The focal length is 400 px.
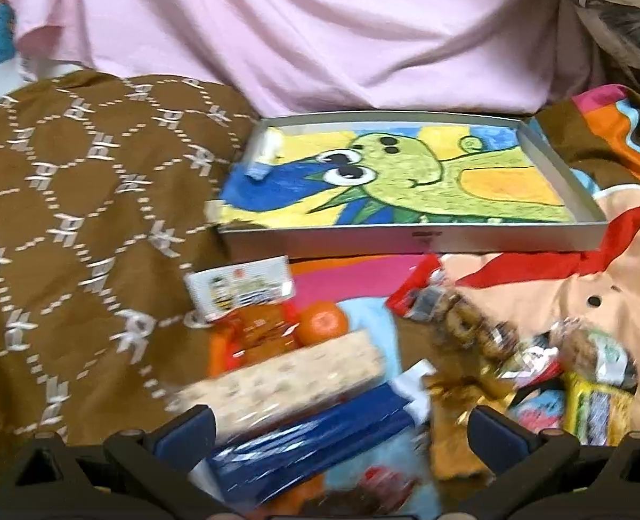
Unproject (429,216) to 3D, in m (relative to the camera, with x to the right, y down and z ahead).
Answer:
(0.104, -0.043, 0.366)

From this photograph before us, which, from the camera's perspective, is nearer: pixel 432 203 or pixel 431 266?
pixel 431 266

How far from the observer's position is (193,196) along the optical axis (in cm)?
33.8

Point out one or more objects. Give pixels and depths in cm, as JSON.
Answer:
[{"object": "pale nougat bar", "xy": [285, 383], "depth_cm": 21.4}, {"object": "blue packet", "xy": [306, 450], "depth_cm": 20.4}, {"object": "brown quilt", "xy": [45, 242], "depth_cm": 27.3}, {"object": "shallow grey tray", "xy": [413, 240], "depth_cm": 31.5}, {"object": "small wrapper", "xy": [264, 154], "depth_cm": 46.5}]

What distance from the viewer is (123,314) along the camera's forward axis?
228 millimetres

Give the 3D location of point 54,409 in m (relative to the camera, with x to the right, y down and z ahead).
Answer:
(-0.168, 0.086, 0.192)

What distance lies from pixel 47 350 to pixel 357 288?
0.238 m

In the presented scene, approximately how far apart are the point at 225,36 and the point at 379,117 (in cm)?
24.4

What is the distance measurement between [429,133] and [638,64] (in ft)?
1.173

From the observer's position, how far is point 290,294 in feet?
1.003

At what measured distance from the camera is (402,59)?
1.685 feet

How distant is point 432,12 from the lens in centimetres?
49.3

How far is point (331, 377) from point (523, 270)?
20.2 centimetres

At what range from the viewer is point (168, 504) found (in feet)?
0.195

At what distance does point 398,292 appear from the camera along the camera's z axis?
0.303m

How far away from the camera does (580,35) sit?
494mm

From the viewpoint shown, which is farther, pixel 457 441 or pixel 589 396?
pixel 589 396

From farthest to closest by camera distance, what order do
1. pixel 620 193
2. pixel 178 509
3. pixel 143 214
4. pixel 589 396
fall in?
pixel 620 193
pixel 143 214
pixel 589 396
pixel 178 509
